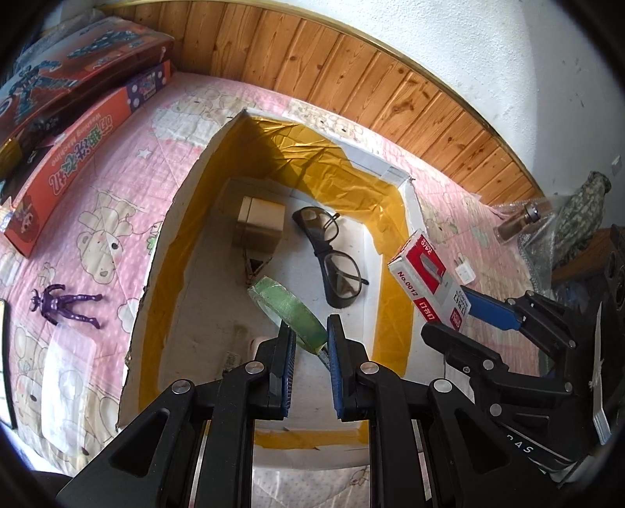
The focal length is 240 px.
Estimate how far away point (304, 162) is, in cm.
28.1
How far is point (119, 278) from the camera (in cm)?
20.1
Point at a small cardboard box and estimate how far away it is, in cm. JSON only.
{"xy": [417, 269], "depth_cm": 12.5}
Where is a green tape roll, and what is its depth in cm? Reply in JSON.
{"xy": [281, 306], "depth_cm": 10.1}
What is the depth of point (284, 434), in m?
0.17
